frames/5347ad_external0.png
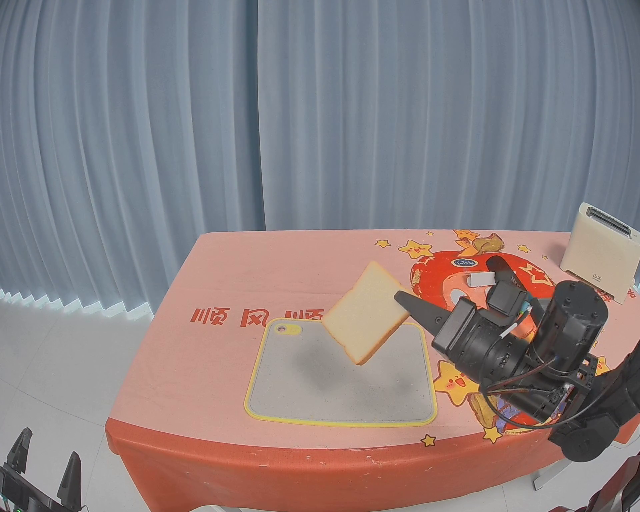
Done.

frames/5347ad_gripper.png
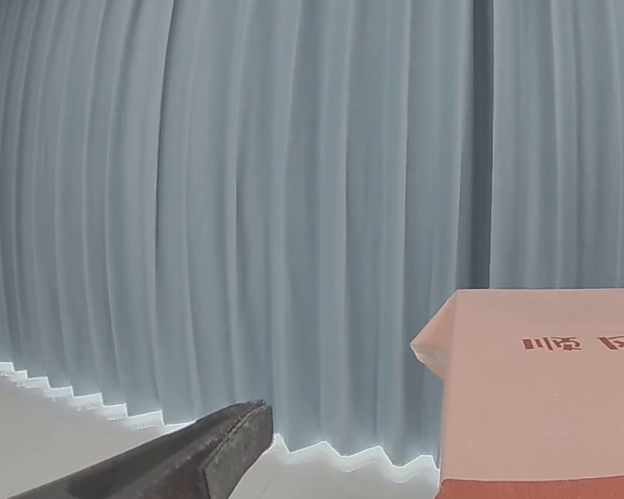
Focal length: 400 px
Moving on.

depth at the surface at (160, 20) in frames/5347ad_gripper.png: 1.51 m
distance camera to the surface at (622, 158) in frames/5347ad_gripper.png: 0.95 m
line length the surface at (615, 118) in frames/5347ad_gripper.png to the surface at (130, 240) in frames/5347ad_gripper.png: 1.80 m
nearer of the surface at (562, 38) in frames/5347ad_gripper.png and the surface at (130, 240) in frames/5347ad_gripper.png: the surface at (562, 38) in frames/5347ad_gripper.png
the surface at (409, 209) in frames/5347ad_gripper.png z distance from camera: 1.21 m
